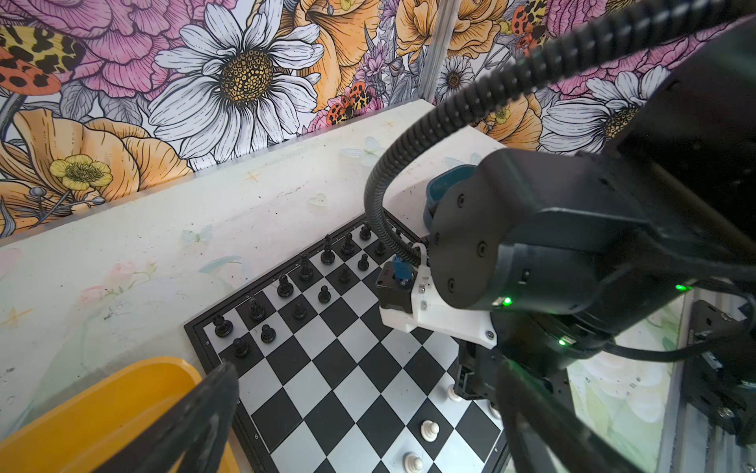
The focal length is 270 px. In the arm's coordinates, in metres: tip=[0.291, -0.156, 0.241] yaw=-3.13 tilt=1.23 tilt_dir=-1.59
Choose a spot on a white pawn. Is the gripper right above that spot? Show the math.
White pawn: at (429, 429)
Going straight down, the gripper lands at: (343, 455)
Error right in the image ≈ 0.083 m
Error up in the image ≈ 0.018 m
Image right, in the arm's axes = (cos(yaw), sin(yaw)) = (cos(-3.13), sin(-3.13)) = (-1.000, -0.012)
Image up, in the arm's axes = (-sin(yaw), cos(yaw)) = (0.012, -1.000)
Move = error right × image right + error up × image up = 0.083 × (-1.000, -0.012) + 0.018 × (0.012, -1.000) = (-0.083, -0.019) m
Goal = tip + move = (0.291, -0.156) + (-0.083, -0.019) = (0.208, -0.175) m
Length of the move = √((-0.083)² + (-0.019)²) = 0.085 m
Lined up (within 0.02 m)? 0.085 ≥ 0.02, so no
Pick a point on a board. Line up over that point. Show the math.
Board: at (342, 386)
Going straight down, the gripper lands at: (343, 455)
Error right in the image ≈ -0.004 m
Error up in the image ≈ 0.053 m
Image right, in the arm's axes = (cos(yaw), sin(yaw)) = (cos(-3.13), sin(-3.13)) = (-1.000, -0.012)
Image up, in the arm's axes = (-sin(yaw), cos(yaw)) = (0.012, -1.000)
Move = error right × image right + error up × image up = -0.004 × (-1.000, -0.012) + 0.053 × (0.012, -1.000) = (0.005, -0.053) m
Goal = tip + move = (0.291, -0.156) + (0.005, -0.053) = (0.296, -0.209) m
Length of the move = √(0.005² + (-0.053)²) = 0.053 m
Lined up before moving (within 0.02 m)? 0.053 ≥ 0.02, so no
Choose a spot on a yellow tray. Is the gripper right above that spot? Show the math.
Yellow tray: at (85, 431)
Going straight down, the gripper lands at: (343, 455)
Error right in the image ≈ -0.222 m
Error up in the image ≈ 0.014 m
Image right, in the arm's axes = (cos(yaw), sin(yaw)) = (cos(-3.13), sin(-3.13)) = (-1.000, -0.012)
Image up, in the arm's axes = (-sin(yaw), cos(yaw)) = (0.012, -1.000)
Move = error right × image right + error up × image up = -0.222 × (-1.000, -0.012) + 0.014 × (0.012, -1.000) = (0.222, -0.011) m
Goal = tip + move = (0.291, -0.156) + (0.222, -0.011) = (0.513, -0.167) m
Length of the move = √(0.222² + (-0.011)²) = 0.222 m
Lined up (within 0.02 m)? 0.222 ≥ 0.02, so no
